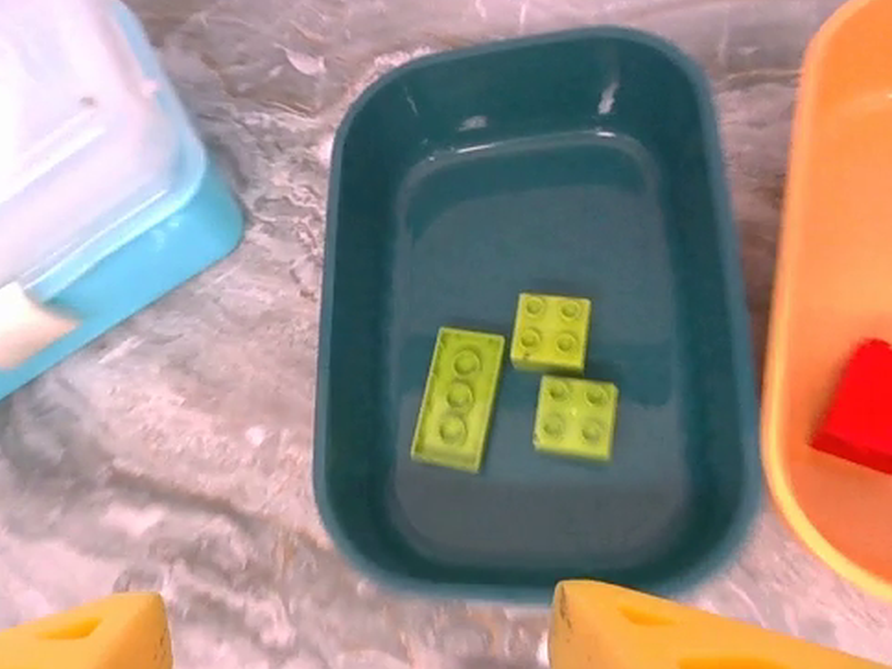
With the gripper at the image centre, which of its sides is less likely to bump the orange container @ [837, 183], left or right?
left
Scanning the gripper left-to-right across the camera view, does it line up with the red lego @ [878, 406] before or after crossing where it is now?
after
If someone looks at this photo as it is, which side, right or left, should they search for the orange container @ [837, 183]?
right
